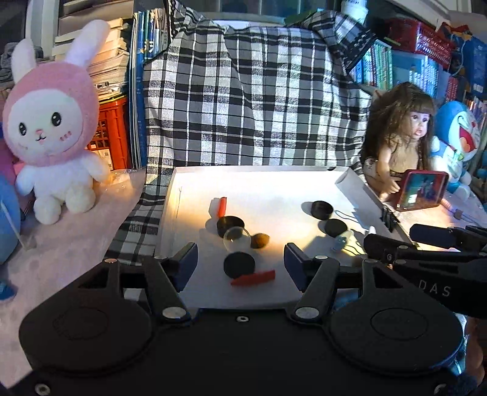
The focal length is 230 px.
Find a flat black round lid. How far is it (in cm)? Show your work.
Pixel: (239, 265)
Edge pixels: (223, 269), (254, 259)
Apparent size = √((254 - 223)² + (269 - 259)²) = 33 px
Physical size ≈ 3.4 cm
Depth = focal length × physical size / apparent size = 230 × 3.4 / 33 = 23.7 cm
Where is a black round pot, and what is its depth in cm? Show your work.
Pixel: (230, 225)
Edge pixels: (217, 229), (240, 218)
Apparent size = √((240 - 217)² + (229 - 218)²) = 25 px
Physical size ≈ 3.2 cm
Depth = focal length × physical size / apparent size = 230 × 3.2 / 25 = 29.4 cm
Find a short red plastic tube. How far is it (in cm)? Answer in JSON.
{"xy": [254, 277], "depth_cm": 21.0}
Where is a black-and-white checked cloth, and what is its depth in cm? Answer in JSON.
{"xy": [243, 106], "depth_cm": 33.1}
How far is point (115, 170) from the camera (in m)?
0.36
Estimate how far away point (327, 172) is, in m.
0.37
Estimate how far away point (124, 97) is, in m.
0.33
